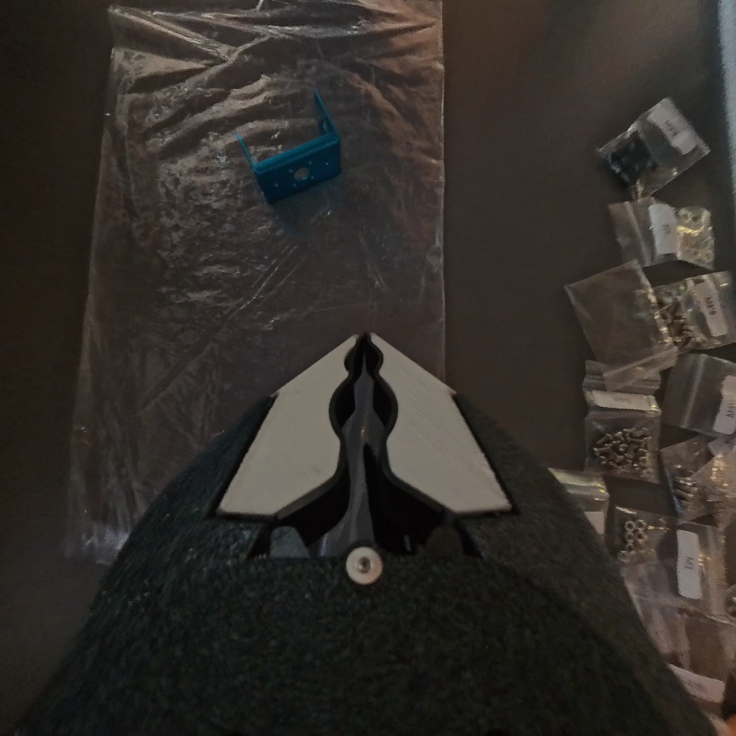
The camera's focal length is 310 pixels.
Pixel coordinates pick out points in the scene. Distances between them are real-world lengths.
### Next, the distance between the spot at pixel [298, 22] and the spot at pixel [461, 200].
Looks like 13.4 centimetres.

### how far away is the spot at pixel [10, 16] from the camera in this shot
The spot at pixel [10, 16] sits about 16.0 centimetres away.

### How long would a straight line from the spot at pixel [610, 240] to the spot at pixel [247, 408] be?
I get 21.5 centimetres.

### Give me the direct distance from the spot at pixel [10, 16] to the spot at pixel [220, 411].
They're about 23.3 centimetres apart.

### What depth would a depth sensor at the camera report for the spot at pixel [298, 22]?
Estimated at 17.1 centimetres.

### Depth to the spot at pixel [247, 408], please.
Approximately 15.1 centimetres.

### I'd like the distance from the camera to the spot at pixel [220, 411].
15.0 centimetres or so.

